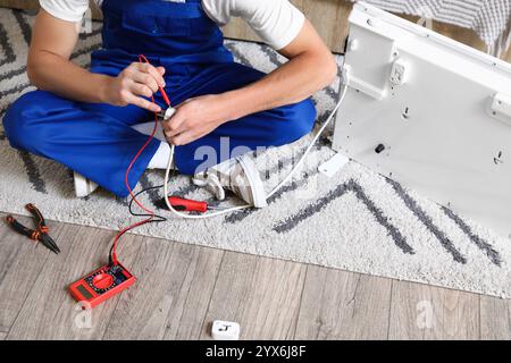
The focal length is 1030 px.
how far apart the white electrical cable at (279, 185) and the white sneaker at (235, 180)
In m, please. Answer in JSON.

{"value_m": 0.13}

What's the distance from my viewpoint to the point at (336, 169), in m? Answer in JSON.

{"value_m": 2.77}

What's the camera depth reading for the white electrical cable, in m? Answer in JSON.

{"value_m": 2.71}

